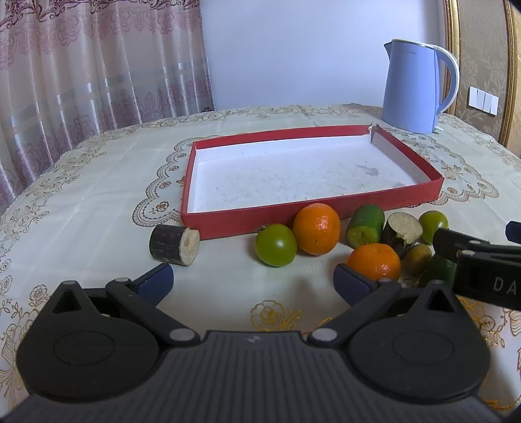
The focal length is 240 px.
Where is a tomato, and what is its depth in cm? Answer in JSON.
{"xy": [275, 244], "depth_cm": 18.7}
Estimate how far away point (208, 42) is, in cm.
109.6
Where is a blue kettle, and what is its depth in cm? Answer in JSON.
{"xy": [413, 106], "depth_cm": 44.5}
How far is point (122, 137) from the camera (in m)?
0.56
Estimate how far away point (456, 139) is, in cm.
44.1
